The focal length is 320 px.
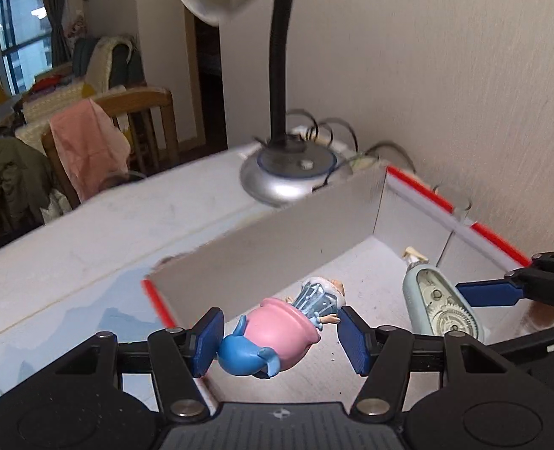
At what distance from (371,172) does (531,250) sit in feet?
1.19

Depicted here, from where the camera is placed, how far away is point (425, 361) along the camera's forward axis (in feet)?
0.29

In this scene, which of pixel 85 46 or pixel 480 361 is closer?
pixel 480 361

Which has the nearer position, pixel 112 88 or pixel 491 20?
pixel 491 20

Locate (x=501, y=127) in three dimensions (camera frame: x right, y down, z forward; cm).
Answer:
(35.4, -15.8, 39.6)

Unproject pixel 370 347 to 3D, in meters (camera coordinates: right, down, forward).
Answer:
(0.032, 0.041, 0.099)

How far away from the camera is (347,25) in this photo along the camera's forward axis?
54.3cm

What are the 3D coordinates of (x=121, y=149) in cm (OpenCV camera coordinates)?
(-52.7, -25.9, 97.0)

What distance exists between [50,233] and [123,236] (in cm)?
14.9

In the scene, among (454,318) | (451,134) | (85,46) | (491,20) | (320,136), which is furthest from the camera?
(85,46)

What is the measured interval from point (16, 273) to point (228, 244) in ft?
1.22

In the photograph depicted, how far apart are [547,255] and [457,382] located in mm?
167

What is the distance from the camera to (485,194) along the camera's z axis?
468 millimetres

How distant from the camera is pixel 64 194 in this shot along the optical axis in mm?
937

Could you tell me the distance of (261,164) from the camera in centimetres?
49.5

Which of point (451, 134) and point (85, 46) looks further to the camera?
point (85, 46)

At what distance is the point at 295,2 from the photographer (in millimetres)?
611

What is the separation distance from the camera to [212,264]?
262 mm

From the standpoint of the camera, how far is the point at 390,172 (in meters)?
0.34

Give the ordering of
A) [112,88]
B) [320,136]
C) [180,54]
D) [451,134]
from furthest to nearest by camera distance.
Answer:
[180,54] → [112,88] → [320,136] → [451,134]

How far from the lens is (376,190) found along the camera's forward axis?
14.12 inches

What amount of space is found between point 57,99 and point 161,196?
221.4cm

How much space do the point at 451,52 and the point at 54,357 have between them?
2.298 ft
